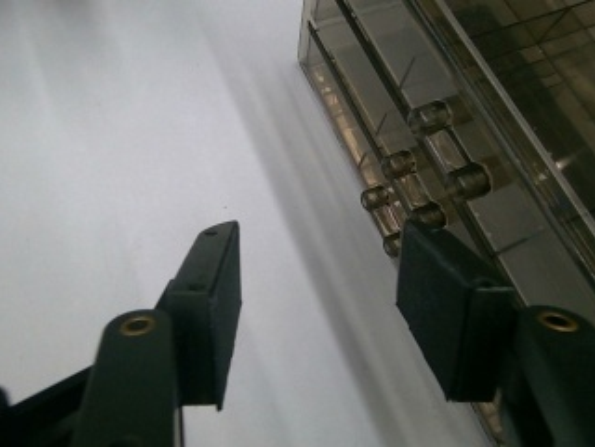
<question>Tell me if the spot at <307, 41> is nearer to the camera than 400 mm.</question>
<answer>yep</answer>
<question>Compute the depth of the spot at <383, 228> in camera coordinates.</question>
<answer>The camera sees the spot at <383, 228> at a depth of 200 mm.</answer>
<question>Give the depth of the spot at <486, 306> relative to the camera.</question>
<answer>In camera coordinates, the spot at <486, 306> has a depth of 71 mm.</answer>
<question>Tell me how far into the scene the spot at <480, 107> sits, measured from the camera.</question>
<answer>The estimated depth of the spot at <480, 107> from the camera is 120 mm.</answer>
